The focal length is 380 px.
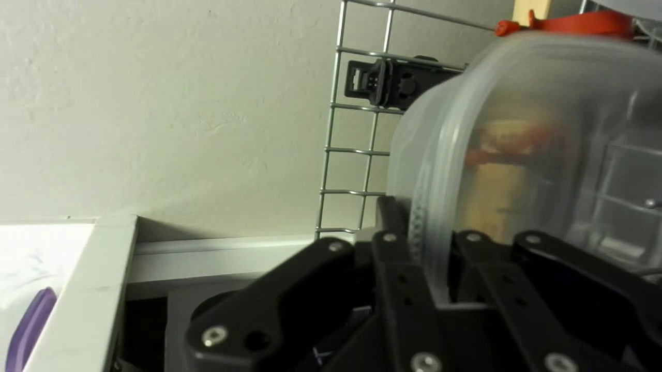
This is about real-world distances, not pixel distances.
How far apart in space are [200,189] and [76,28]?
0.20 metres

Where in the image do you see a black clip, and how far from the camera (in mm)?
(414, 86), 354 mm

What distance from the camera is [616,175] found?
0.632ft

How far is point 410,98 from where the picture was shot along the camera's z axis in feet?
1.19

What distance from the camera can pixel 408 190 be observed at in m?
0.15

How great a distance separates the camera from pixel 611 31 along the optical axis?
0.802 ft

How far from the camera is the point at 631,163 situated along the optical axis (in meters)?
0.19

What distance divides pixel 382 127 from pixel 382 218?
34.4cm

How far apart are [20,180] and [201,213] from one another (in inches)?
6.92

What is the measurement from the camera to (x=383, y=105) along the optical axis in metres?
0.35

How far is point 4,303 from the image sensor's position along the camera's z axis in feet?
1.26

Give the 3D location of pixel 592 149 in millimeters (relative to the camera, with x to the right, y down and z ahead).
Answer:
(133, -19, 195)

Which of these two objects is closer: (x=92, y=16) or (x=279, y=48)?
(x=92, y=16)

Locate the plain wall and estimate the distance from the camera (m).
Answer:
(207, 103), 0.423 m

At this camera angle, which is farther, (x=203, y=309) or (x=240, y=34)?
(x=240, y=34)

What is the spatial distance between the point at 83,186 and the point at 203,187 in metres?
0.12

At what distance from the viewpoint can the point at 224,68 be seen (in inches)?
16.54

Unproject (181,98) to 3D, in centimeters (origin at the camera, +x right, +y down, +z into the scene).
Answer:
(-16.5, -9.5, 41.3)
